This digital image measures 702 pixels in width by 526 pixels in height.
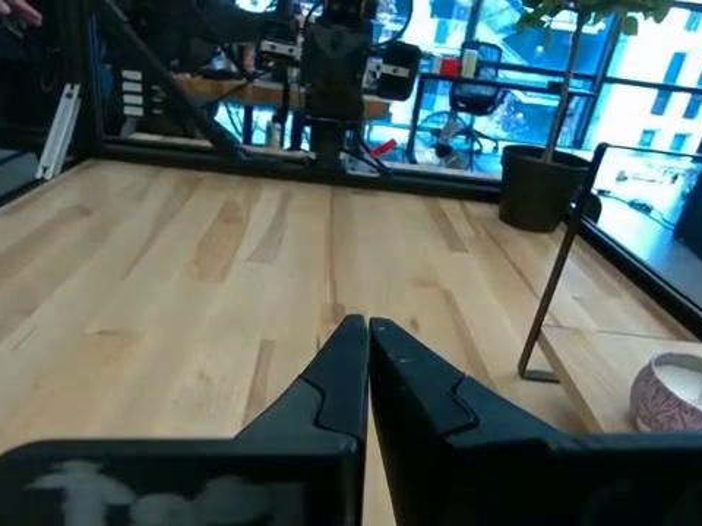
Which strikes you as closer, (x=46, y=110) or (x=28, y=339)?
(x=28, y=339)

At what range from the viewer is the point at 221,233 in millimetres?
534

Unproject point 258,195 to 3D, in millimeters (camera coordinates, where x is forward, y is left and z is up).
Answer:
(665, 132, 96)

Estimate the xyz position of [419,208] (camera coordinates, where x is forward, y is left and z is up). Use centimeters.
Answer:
(70.3, -10.0, 8.1)

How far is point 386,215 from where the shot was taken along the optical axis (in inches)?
25.69

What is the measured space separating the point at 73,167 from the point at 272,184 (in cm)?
28.8

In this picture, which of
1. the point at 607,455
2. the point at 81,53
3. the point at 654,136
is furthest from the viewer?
the point at 654,136

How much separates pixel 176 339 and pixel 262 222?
0.248 meters

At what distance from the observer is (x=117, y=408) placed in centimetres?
28.4

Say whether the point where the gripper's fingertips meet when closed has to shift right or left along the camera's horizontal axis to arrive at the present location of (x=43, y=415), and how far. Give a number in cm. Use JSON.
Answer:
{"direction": "left", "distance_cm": 18.8}

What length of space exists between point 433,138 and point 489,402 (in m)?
4.141

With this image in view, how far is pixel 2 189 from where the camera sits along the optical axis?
56.0 centimetres

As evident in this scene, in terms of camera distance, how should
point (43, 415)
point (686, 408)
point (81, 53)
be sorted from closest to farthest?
point (686, 408)
point (43, 415)
point (81, 53)

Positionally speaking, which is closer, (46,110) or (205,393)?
(205,393)

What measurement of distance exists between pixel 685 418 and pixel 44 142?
82.1 centimetres

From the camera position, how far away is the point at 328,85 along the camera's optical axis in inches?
20.15

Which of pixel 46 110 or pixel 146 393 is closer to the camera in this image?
pixel 146 393

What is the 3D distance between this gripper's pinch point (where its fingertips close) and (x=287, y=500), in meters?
0.077

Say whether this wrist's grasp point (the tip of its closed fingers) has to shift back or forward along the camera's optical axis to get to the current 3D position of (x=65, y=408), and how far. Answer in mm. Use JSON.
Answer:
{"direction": "forward", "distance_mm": 169}

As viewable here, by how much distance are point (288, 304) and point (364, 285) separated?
0.281 ft

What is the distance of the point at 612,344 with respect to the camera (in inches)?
13.73

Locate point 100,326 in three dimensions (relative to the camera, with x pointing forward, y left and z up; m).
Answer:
(0.353, 0.191, -0.048)

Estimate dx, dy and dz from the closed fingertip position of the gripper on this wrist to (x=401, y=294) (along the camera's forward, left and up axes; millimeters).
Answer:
(354, -42, -13)

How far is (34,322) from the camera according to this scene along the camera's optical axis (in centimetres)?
34.7

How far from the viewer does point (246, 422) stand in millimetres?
291

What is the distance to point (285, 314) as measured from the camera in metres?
0.405

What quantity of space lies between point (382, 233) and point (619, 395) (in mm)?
347
